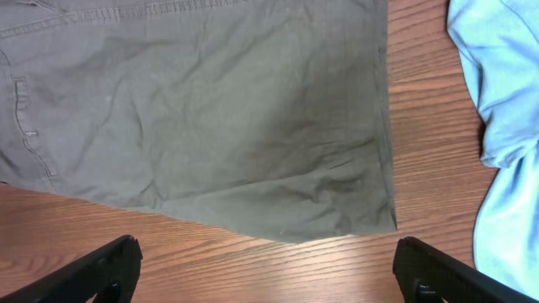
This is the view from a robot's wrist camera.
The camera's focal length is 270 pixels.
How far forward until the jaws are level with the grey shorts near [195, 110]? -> 24.6 cm ahead.
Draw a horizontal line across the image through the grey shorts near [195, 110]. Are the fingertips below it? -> Yes.
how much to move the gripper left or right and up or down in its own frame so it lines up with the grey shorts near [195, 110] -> Move the gripper 8.7 cm to the left and 2.2 cm down.
